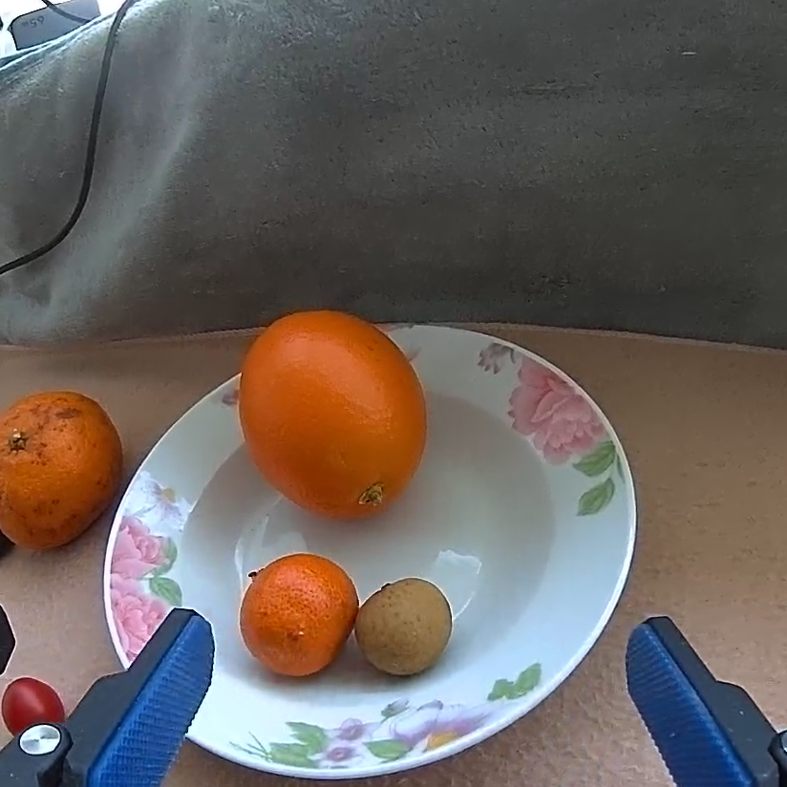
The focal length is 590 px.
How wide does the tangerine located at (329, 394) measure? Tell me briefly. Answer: Side to side, the width of the tangerine located at (329, 394) is about 6.2cm.
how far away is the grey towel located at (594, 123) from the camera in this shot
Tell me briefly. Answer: The depth of the grey towel located at (594, 123) is 17.1cm.
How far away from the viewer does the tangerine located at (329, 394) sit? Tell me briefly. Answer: The tangerine located at (329, 394) lies at roughly 17.7cm from the camera.
